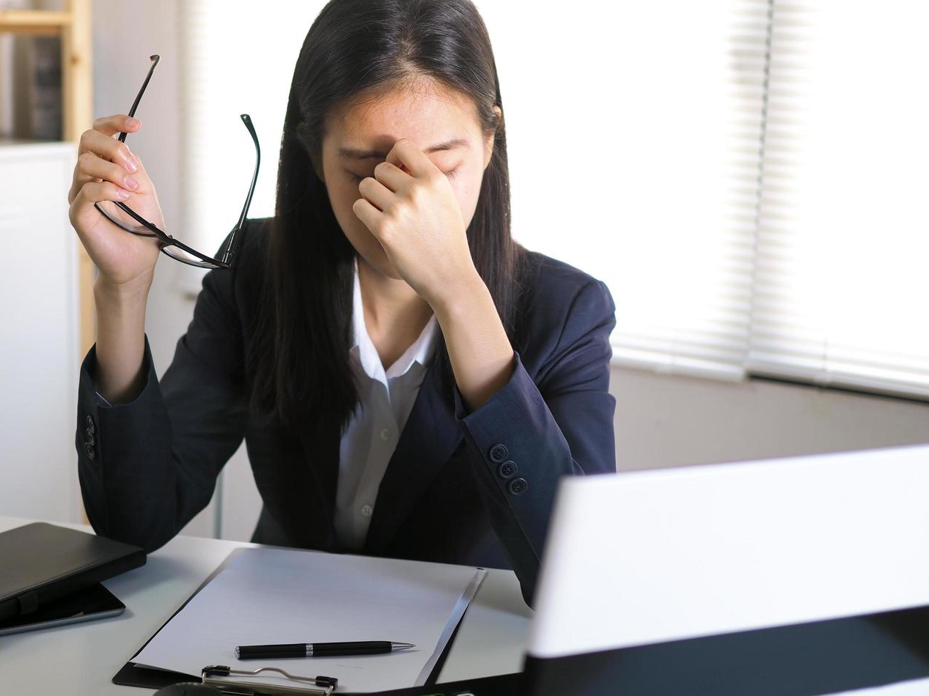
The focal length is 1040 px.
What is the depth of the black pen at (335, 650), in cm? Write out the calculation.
Edge pixels: (235, 653), (414, 646)
Real span across the view ~ 16.1 cm
Span in pixels = sqrt((414 - 235)**2 + (653 - 646)**2) = 179 px
Distance = focal length * real span / span in pixels = 1040 * 16.1 / 179 = 93.5 cm
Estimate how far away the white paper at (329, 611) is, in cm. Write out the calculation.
Edge pixels: (131, 660), (484, 571)
Real span across the view ~ 36.0 cm
Span in pixels = sqrt((484 - 131)**2 + (660 - 571)**2) = 364 px
Distance = focal length * real span / span in pixels = 1040 * 36.0 / 364 = 102.9 cm
